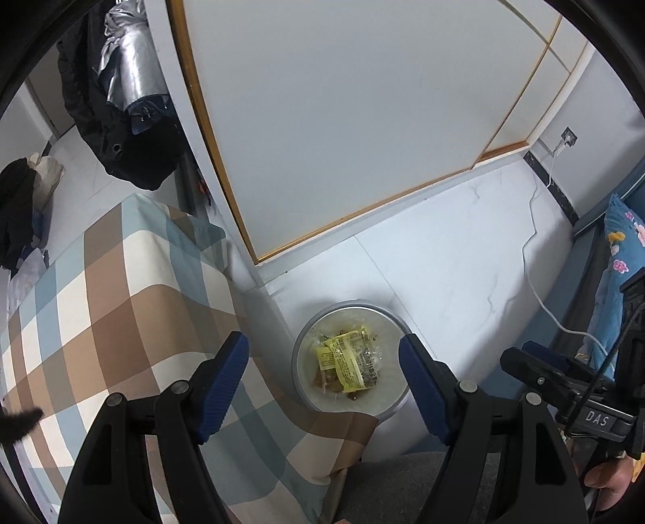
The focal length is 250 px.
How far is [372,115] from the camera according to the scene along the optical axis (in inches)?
11.81

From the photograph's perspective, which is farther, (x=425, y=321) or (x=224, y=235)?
(x=425, y=321)

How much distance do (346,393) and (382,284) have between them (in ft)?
0.957

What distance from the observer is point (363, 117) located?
0.975 feet

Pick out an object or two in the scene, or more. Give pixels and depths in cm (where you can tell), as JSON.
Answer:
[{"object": "white cable", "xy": [540, 302]}, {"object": "round grey trash bin", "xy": [355, 304], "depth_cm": 38.6}, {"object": "white wood-trimmed panel", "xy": [363, 120], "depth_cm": 30.2}]

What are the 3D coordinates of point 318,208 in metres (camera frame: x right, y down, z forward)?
(-0.006, -0.126, 0.462)

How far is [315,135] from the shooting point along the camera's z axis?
289mm

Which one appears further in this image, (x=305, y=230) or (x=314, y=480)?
(x=305, y=230)

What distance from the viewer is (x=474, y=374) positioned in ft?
1.837

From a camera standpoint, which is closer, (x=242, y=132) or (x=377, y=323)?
(x=242, y=132)

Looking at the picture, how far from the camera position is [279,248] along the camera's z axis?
51.3 cm

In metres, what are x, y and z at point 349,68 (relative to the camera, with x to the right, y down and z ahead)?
(0.032, -0.235, 0.208)

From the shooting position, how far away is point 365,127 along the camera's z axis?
1.047ft

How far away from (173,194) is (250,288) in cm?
46.9

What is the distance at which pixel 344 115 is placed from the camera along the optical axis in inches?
10.95

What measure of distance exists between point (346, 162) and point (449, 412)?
0.388 metres

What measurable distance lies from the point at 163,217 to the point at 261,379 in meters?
0.226

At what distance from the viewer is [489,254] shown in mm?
700
